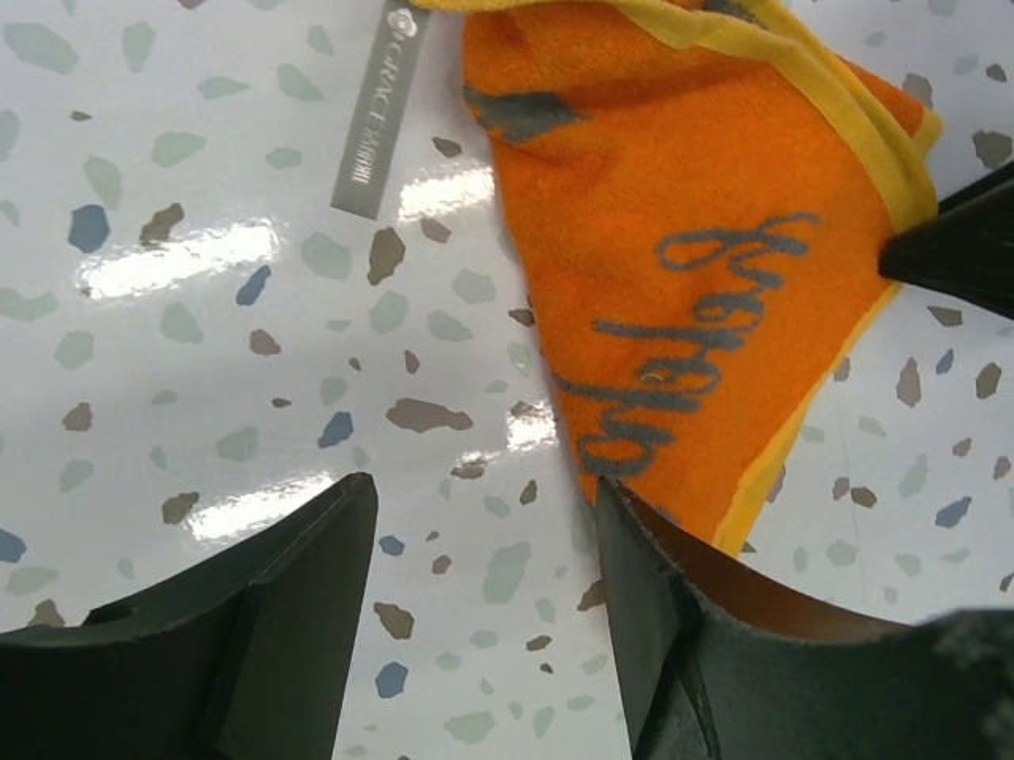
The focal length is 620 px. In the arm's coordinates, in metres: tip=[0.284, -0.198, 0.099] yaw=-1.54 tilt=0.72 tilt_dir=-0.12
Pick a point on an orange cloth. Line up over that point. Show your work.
Orange cloth: pixel (709, 178)
Where the gripper would land: (462, 421)
Error right in the image ≈ 0.080 m
Error up in the image ≈ 0.086 m
Image right, in the arm's axes = (cos(yaw), sin(yaw)) = (cos(-1.54), sin(-1.54)) = (0.031, -1.000)
Image up, in the arm's axes = (-sin(yaw), cos(yaw)) = (1.000, 0.031)
Move = error right × image right + error up × image up = 0.080 × (0.031, -1.000) + 0.086 × (1.000, 0.031) = (0.088, -0.077) m
New position = tip + move = (0.284, -0.198) + (0.088, -0.077) = (0.372, -0.275) m
Distance to move = √(0.088² + (-0.077)²) = 0.117 m
Lined up to begin with (within 0.02 m)? 0.117 ≥ 0.02, so no
